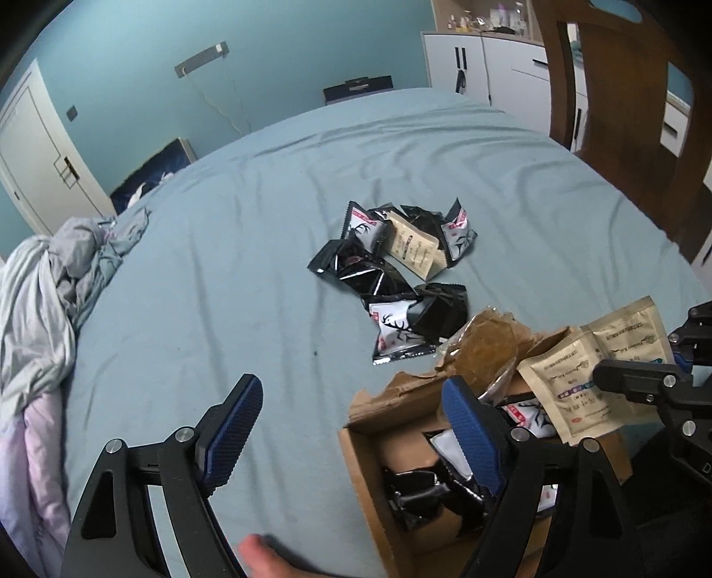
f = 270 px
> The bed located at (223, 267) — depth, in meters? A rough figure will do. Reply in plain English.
The bed located at (223, 267) sits 0.37 m from the camera.
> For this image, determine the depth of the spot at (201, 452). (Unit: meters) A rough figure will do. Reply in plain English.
In camera coordinates, the spot at (201, 452) has a depth of 0.06 m.
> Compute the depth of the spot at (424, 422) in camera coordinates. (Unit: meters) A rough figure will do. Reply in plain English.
The spot at (424, 422) lies at roughly 0.21 m from the camera.
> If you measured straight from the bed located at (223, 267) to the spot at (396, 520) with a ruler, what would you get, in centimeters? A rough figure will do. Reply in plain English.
The bed located at (223, 267) and the spot at (396, 520) are 37 cm apart.
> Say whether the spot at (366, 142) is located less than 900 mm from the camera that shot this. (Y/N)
Y
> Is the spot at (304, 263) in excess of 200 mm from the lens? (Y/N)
Y
